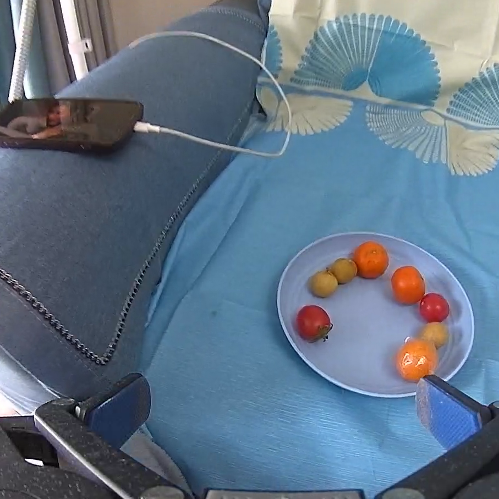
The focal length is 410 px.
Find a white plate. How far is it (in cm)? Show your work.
Position in the image: (356, 357)
Opposite edges: (277, 291), (473, 337)
Span in pixels = sqrt((473 - 277)^2 + (337 - 291)^2) = 201 px
True span: about 19.5 cm
Distance = focal length * true span / span in pixels = 410 * 19.5 / 201 = 39.8 cm
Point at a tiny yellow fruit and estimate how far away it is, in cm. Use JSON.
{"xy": [323, 282], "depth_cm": 40.1}
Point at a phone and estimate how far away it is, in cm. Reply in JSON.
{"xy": [38, 123], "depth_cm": 30.7}
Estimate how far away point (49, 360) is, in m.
0.251
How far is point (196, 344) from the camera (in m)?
0.367
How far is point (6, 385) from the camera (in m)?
0.285
